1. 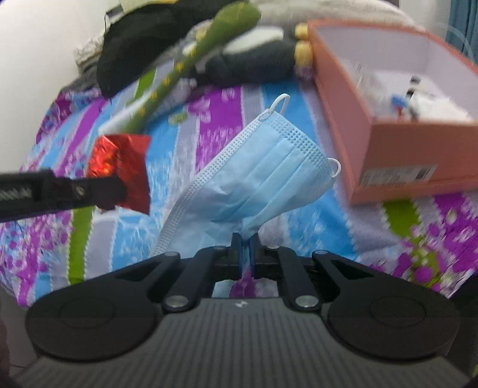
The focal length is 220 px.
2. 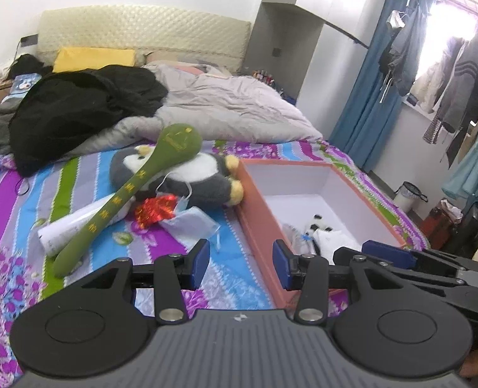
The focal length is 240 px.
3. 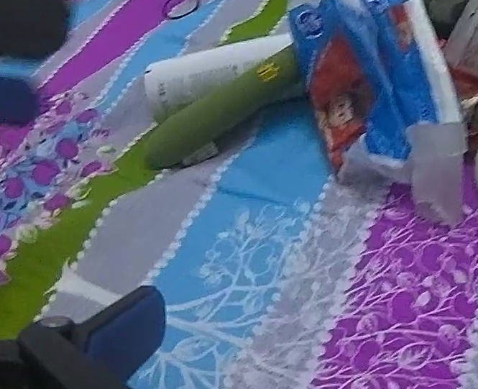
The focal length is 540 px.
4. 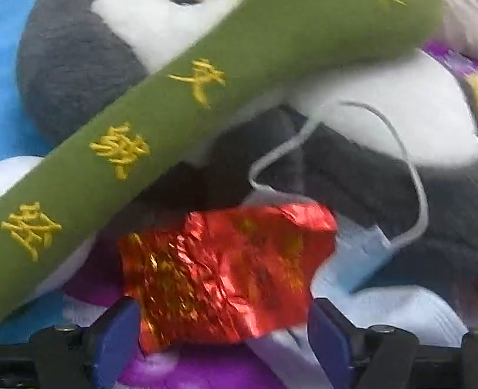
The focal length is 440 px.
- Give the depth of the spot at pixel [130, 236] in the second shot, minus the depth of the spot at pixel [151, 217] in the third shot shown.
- 2.7 in
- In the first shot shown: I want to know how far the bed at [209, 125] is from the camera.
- 14.6 in
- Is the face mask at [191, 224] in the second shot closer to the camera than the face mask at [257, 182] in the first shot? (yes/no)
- no
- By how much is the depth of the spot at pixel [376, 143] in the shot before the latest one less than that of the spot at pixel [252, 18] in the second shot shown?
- 54.7 in
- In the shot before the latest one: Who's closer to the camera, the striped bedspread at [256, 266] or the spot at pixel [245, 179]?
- the striped bedspread at [256, 266]
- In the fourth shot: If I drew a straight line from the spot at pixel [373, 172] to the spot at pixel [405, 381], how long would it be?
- 4.8 in
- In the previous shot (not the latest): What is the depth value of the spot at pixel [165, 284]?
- 13.0 in
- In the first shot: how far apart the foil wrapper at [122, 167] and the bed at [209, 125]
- 9.6 in
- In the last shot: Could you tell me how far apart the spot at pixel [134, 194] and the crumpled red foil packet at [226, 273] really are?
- 2.2 in
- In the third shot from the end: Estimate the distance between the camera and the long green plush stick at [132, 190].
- 17.1 in
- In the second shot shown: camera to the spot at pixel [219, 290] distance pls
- 15.5 in
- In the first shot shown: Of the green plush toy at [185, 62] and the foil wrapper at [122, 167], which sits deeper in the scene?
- the green plush toy
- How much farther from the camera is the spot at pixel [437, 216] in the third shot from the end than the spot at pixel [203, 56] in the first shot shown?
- 34.9 in
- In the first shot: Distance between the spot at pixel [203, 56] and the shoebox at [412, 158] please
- 15.4 in
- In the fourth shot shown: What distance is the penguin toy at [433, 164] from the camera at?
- 7.4 in
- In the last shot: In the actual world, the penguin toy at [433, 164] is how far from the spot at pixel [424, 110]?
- 1.2 in
